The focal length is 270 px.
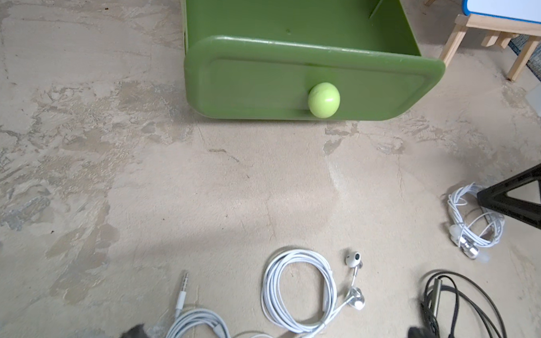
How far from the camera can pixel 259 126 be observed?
12.01 inches

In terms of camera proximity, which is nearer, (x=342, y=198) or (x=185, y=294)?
(x=185, y=294)

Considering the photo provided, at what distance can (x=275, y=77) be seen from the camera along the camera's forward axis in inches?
7.32

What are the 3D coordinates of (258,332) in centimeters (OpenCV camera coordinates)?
(-0.9, 12.1, 20.2)

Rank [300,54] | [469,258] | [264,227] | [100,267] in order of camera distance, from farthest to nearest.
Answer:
[469,258] > [264,227] > [100,267] > [300,54]

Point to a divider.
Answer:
(382, 2)

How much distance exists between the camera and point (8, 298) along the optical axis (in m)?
0.182

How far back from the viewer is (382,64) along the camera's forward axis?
7.41 inches

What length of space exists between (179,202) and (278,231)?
0.302 feet

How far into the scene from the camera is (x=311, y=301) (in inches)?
8.73

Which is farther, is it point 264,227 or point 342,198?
point 342,198

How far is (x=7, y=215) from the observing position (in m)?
0.208

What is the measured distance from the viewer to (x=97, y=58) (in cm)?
30.5

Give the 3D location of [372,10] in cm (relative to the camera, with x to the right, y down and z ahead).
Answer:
(10.7, -15.3, 28.7)

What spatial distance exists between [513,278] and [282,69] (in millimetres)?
329

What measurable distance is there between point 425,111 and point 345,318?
0.307m

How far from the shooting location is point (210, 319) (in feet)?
0.650

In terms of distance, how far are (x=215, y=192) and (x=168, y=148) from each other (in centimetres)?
6.2
